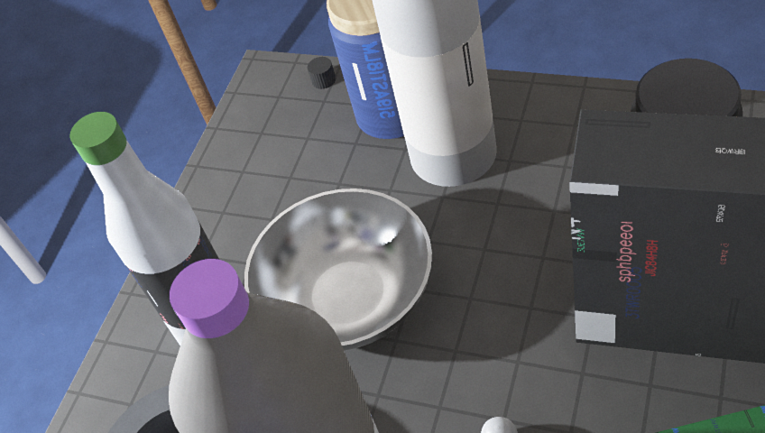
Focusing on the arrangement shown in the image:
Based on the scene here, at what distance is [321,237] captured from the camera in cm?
78.9

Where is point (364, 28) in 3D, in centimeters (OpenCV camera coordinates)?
(-1.4, -14.8, 75.7)

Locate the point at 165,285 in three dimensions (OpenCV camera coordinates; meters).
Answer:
(-0.154, 0.049, 0.680)

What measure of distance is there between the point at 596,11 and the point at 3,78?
1203 mm

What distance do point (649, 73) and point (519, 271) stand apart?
186 mm

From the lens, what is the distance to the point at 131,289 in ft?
2.661

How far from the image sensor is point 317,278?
778mm

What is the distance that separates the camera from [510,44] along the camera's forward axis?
5.833 feet

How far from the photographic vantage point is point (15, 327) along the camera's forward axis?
5.185 ft

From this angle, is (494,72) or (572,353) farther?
(494,72)

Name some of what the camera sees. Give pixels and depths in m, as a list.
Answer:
- cap (321, 72): 0.903 m
- bowl (345, 262): 0.783 m

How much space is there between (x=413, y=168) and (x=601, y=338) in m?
0.232

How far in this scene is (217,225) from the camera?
2.747 feet

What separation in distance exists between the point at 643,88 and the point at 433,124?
0.175 meters

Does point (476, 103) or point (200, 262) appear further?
point (476, 103)

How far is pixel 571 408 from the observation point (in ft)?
2.215

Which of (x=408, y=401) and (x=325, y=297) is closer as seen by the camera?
(x=408, y=401)

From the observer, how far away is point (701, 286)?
24.13 inches
